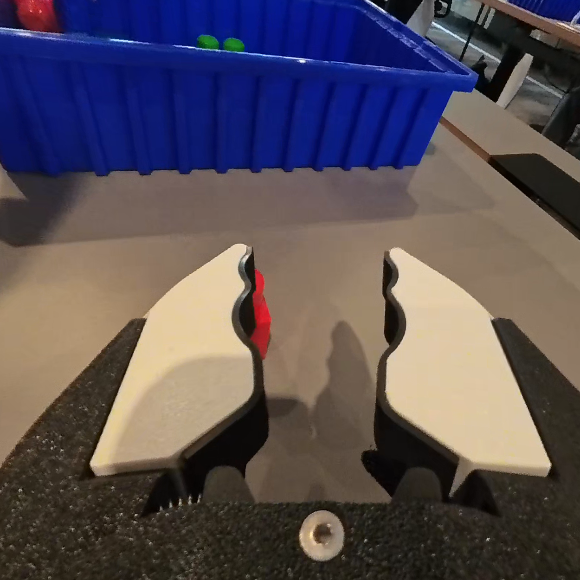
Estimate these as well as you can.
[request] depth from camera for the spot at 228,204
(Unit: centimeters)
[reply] I'd estimate 31.5 cm.
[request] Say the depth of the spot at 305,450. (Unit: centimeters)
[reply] Looks like 19.2 cm.
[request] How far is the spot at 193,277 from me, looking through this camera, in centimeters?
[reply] Depth: 11.0 cm.
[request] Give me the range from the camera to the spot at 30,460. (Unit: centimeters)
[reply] About 6.6 cm.
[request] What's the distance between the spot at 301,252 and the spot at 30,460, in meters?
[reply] 0.236 m or so.
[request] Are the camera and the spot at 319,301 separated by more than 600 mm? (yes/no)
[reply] No
